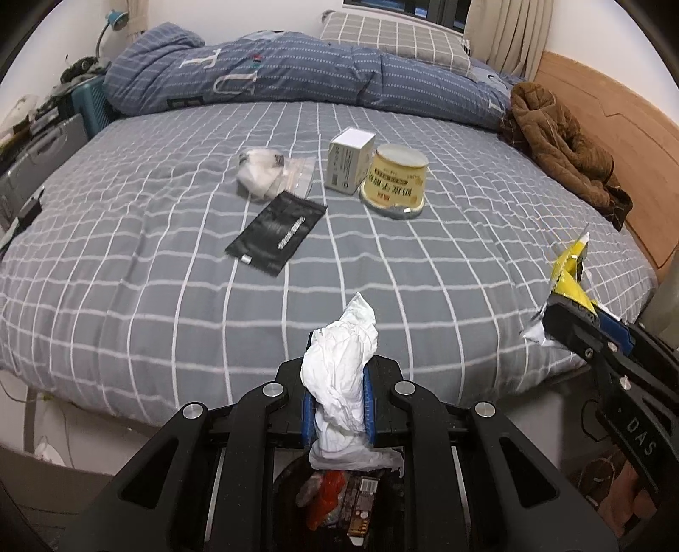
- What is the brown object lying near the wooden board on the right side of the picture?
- It appears to be a crumpled brown garment or blanket made of soft fabric.
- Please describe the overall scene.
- The scene shows a bedroom with a bed covered in a checked sheet, on which several small items have been placed. A rolled quilt and a pillow lie towards the far end, and a brown garment rests at the right. In the foreground, a black gripper holds crumpled white material, and another gripper at the right holds a yellow and silver wrapper.
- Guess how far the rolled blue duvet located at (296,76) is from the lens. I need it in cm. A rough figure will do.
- Approx. 61 cm
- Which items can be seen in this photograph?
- The photograph shows a bed with bedding and a pillow, a brown garment, a small box, a tub, several packets, crumpled white tissue and black gripper parts.
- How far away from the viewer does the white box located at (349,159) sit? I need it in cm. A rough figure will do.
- Approx. 29 cm
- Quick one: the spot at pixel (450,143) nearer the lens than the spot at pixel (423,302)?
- Nope
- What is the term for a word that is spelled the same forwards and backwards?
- Such a word is called a palindrome.
